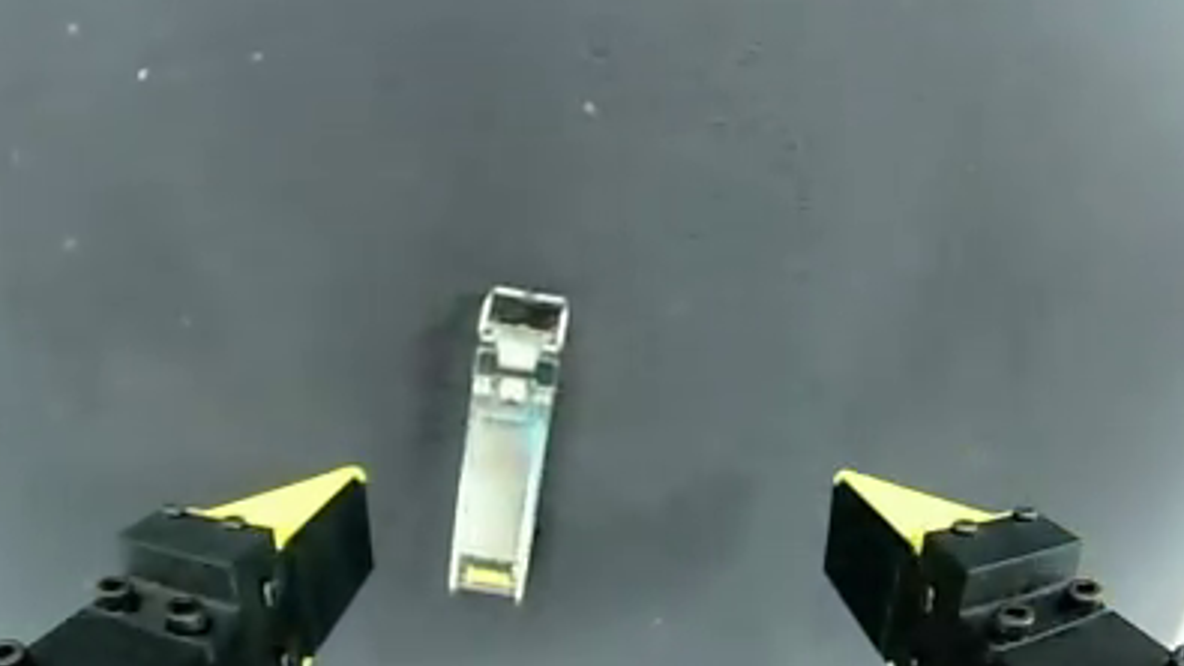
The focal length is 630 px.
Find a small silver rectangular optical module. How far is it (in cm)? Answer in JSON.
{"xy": [505, 475], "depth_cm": 10.5}
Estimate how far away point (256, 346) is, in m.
0.10
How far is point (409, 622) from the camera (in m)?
0.11
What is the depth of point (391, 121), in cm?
10.4
